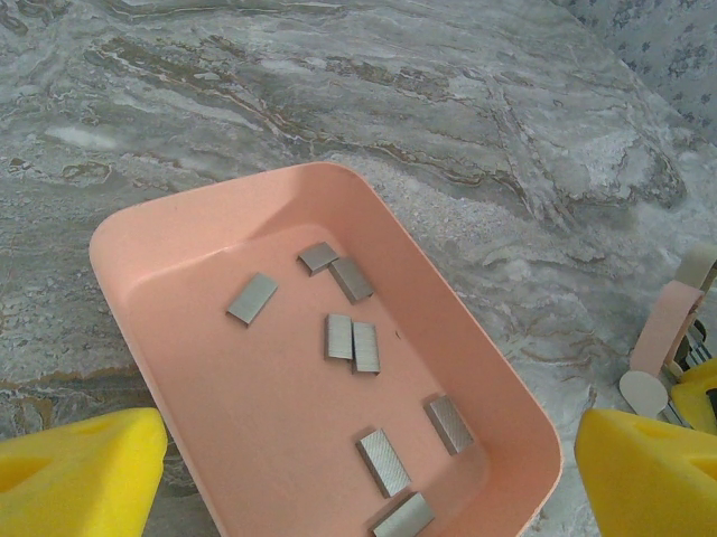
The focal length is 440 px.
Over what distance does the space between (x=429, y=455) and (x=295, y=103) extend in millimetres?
246

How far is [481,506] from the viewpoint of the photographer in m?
0.190

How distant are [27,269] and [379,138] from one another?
0.229 metres

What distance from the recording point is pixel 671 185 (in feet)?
1.465

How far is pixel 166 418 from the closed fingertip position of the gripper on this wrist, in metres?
0.088

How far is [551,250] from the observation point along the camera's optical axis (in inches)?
12.68

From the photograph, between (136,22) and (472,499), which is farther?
(136,22)

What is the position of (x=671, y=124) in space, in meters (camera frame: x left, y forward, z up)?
(-0.380, 0.537, 0.179)

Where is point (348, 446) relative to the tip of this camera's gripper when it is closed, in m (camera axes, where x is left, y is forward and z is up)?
(0.008, 0.101, -0.044)

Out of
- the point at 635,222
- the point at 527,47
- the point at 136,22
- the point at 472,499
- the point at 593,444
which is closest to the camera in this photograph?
the point at 593,444

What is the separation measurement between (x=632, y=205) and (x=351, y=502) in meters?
0.366

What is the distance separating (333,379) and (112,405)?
93 millimetres

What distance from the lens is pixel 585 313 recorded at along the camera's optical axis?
0.297 metres

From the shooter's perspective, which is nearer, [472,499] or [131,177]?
[472,499]

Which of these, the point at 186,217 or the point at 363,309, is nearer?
the point at 186,217

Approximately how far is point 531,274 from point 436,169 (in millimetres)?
103

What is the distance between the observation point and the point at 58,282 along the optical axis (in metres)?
0.192

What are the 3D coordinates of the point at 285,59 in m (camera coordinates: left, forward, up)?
(0.061, 0.338, 0.162)

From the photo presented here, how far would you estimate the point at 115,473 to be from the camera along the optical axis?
78mm

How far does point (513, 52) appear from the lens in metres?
0.494

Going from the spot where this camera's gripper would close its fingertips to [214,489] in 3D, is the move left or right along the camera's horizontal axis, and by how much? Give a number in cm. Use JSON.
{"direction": "left", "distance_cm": 5.9}

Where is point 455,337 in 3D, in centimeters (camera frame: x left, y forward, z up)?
(-4.4, 21.3, -3.3)

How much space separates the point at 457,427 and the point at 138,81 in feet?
0.911

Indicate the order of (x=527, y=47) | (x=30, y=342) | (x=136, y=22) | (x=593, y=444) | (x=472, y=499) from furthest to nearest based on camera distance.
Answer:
(x=527, y=47) > (x=136, y=22) > (x=472, y=499) > (x=30, y=342) > (x=593, y=444)

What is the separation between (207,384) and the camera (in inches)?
7.42

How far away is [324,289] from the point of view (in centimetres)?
23.4

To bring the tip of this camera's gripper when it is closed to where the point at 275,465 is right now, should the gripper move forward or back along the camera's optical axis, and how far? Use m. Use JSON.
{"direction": "forward", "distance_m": 0.087}
